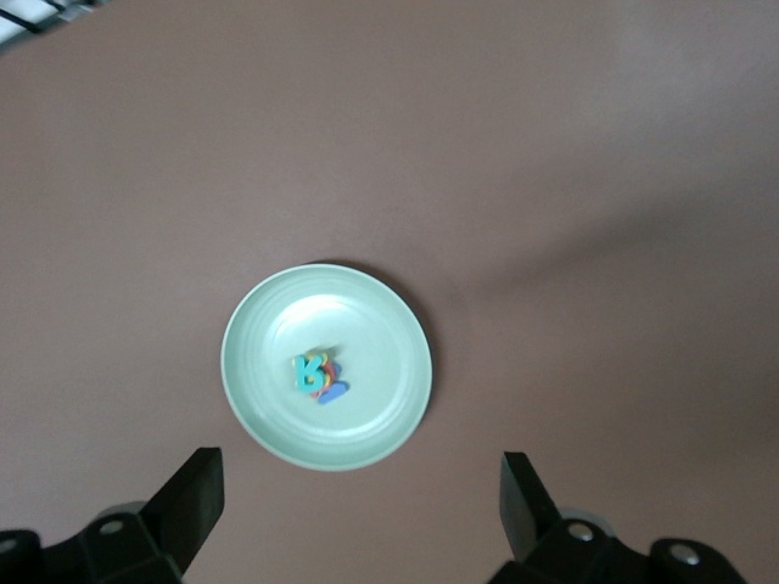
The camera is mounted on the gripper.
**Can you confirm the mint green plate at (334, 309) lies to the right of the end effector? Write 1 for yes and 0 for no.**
0

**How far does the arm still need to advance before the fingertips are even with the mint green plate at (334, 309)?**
288 millimeters

